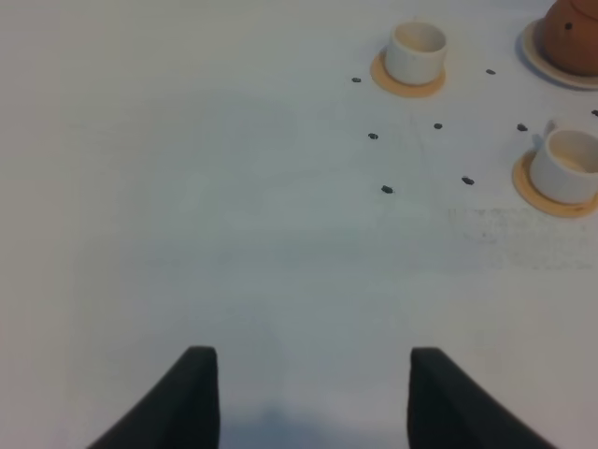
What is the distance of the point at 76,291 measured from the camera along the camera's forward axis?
0.349m

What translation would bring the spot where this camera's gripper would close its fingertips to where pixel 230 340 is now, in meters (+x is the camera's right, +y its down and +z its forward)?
(-0.046, 0.035, 0.207)

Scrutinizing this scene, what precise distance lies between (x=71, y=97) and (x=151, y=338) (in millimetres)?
238

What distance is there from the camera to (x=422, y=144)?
44.3cm

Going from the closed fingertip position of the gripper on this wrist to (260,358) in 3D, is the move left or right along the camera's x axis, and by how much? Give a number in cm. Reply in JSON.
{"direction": "left", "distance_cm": 2.8}

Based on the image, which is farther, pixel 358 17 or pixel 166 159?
pixel 358 17

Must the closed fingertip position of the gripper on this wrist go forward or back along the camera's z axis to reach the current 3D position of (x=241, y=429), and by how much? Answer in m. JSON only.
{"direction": "forward", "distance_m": 0.174}

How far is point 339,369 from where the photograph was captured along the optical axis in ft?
1.053

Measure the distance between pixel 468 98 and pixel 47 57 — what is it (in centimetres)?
36.4

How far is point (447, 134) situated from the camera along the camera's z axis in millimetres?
452

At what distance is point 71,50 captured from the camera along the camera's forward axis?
50.3cm

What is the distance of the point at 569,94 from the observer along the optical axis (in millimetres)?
487

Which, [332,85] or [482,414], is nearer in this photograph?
[482,414]

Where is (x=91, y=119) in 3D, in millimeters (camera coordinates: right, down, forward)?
(-167, -85, 448)

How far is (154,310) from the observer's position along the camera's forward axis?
342mm

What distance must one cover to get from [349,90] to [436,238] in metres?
0.167

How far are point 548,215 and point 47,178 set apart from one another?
0.356 meters

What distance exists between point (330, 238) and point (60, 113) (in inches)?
9.50

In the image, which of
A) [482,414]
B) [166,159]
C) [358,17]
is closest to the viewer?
[482,414]

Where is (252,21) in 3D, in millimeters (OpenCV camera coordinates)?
(-49, -196, 544)

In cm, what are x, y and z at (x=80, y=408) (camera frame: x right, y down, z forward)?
(-11.8, 9.5, 30.3)

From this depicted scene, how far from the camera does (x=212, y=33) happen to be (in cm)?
53.0

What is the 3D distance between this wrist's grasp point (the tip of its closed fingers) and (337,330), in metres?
0.215

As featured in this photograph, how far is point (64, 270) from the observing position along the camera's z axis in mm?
358

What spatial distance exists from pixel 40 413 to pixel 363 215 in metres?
0.229

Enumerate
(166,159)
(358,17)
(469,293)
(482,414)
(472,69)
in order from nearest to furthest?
(482,414) < (469,293) < (166,159) < (472,69) < (358,17)

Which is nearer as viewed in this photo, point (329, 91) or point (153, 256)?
point (153, 256)
